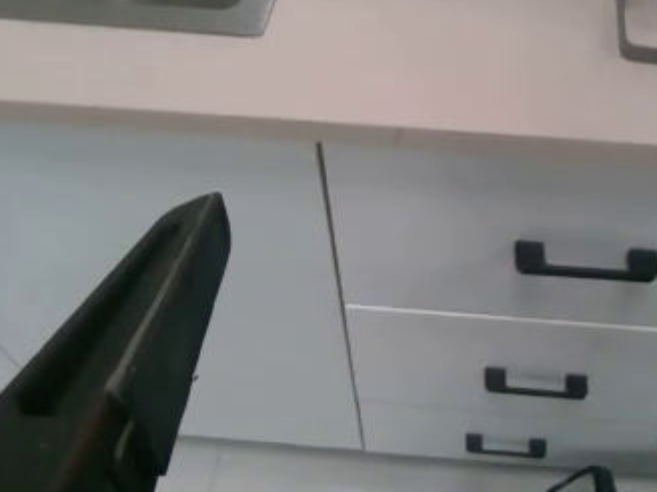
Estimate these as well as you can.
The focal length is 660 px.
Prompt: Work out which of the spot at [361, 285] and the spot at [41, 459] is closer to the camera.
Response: The spot at [41, 459].

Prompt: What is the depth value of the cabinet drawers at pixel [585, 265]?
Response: 463 mm.

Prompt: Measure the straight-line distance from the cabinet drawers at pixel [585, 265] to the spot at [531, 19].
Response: 181 mm.

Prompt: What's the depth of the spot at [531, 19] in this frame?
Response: 406 mm.

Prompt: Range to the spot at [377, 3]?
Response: 424 mm.

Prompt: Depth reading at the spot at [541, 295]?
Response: 511 mm.

